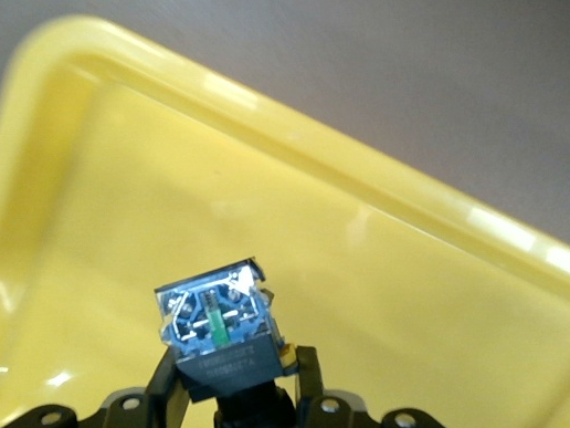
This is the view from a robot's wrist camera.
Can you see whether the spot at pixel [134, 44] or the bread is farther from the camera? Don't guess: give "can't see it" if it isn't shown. can't see it
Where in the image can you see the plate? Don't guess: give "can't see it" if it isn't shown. can't see it
Is a yellow tray visible? yes
Give me the range from the camera to the blue relay. In m, please. Don't guess: give "can't see it" if it isn't shown. approx. 0.14m
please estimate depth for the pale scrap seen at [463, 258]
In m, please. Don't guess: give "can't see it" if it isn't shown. can't see it
